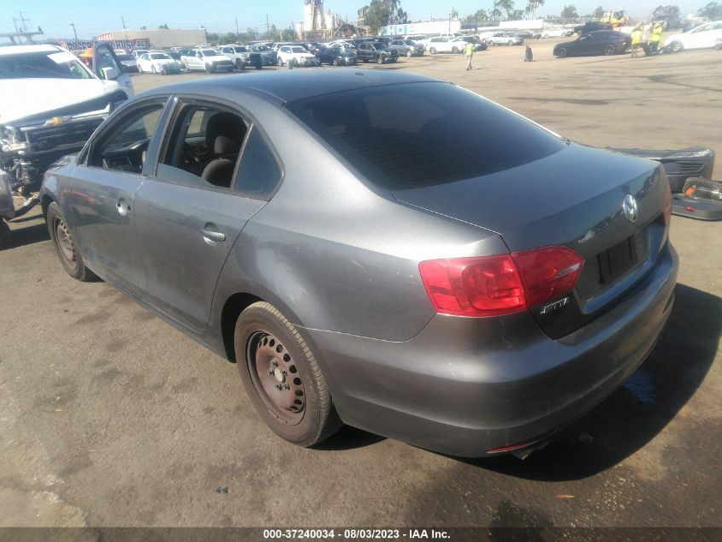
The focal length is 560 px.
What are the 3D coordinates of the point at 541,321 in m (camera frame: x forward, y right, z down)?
(2.01, 0.65, 0.18)

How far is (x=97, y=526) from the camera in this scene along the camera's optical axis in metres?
2.38

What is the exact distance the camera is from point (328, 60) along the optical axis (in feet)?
145

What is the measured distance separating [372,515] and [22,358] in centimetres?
277

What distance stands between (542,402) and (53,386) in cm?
291

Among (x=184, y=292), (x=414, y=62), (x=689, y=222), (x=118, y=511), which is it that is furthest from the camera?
(x=414, y=62)

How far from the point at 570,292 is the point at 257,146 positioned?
1.61 metres

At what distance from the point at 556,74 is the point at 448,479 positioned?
26.5 metres

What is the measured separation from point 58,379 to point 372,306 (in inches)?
95.6

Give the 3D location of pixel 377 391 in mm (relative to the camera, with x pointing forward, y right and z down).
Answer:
(2227, 67, 482)

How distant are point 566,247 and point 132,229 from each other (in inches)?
104

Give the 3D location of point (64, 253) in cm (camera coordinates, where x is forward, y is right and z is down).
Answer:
(509, -271, -16)

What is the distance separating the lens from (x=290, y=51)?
145 feet

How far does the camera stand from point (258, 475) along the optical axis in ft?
8.64

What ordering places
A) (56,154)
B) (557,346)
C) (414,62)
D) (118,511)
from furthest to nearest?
(414,62) → (56,154) → (118,511) → (557,346)

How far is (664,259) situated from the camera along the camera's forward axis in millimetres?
2734

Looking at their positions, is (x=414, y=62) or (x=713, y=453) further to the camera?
(x=414, y=62)

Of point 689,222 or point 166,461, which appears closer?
point 166,461

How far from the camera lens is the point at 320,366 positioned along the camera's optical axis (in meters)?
2.40

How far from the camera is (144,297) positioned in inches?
144

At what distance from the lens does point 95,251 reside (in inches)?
165

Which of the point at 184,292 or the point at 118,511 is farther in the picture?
the point at 184,292

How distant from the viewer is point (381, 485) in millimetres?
2533
